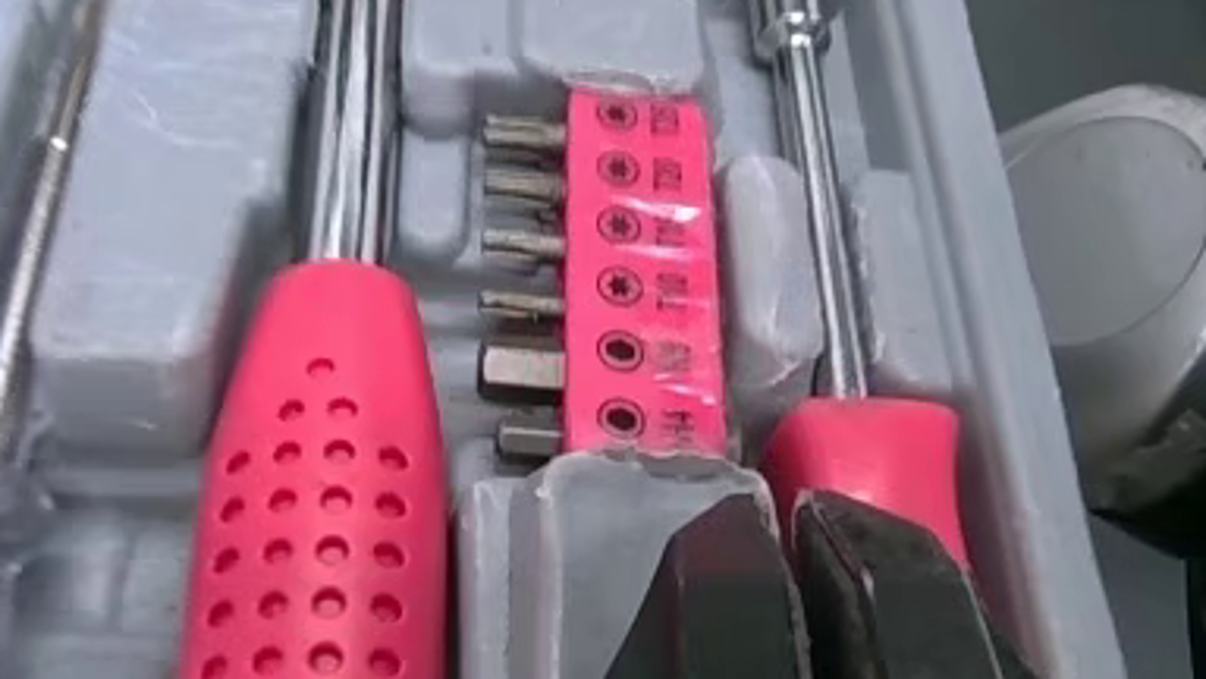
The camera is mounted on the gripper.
- Give me the depth of the pink bit holder.
- 4.9 inches
- The pink bit holder from the hammer, distance?
- 1.9 inches
- Measure the width of the pink bit holder from the image.
- 0.6 inches
- How far back from the lens is the hammer?
- 3.9 inches
